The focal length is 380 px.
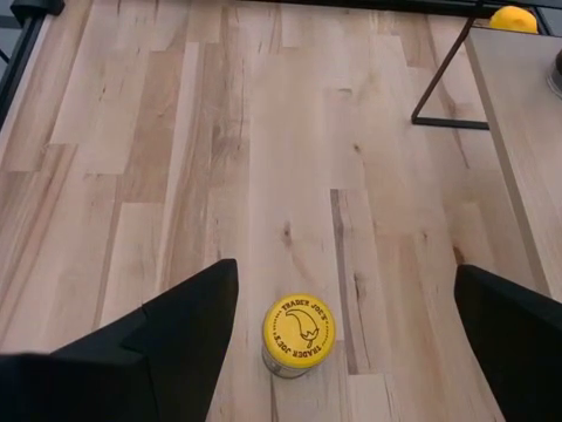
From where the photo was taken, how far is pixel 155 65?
1.651 feet

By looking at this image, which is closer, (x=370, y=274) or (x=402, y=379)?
(x=402, y=379)

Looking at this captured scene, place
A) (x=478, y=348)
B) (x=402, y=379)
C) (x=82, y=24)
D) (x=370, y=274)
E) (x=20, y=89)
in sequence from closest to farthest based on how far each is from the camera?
(x=478, y=348)
(x=402, y=379)
(x=370, y=274)
(x=20, y=89)
(x=82, y=24)

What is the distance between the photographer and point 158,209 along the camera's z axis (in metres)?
0.408

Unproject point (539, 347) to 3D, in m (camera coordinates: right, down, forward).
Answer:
(0.050, 0.026, 0.069)

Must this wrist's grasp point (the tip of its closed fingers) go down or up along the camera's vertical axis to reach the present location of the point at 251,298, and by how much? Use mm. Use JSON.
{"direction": "down", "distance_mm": 65}

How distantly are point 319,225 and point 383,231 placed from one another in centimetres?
7.2

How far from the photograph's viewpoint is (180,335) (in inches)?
2.81

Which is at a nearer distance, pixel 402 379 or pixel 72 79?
pixel 402 379

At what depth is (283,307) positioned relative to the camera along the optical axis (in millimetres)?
255

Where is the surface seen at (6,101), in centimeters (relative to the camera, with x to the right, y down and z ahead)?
(-31.6, -12.7, 46.3)

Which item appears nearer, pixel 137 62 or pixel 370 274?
pixel 370 274

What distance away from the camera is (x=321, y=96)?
0.495 m

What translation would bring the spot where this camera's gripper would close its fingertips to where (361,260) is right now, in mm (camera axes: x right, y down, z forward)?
(65, 33, 284)

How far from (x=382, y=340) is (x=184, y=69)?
0.406 meters

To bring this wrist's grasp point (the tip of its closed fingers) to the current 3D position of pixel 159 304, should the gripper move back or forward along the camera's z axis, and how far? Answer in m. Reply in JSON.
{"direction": "back", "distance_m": 0.030}

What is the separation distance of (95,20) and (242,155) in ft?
0.978

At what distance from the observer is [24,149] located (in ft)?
1.424

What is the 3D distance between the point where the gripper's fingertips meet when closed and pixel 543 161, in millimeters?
261

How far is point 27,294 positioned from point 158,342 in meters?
0.369

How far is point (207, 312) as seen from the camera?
0.274 ft

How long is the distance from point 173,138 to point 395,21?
0.388 metres

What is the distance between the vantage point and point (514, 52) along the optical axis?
0.338 meters

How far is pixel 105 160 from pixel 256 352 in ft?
0.873

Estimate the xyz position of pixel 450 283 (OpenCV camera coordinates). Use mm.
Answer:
(178, 76, 383)

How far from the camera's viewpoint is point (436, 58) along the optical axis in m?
0.543

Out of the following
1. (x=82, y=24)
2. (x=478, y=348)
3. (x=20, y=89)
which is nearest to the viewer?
(x=478, y=348)
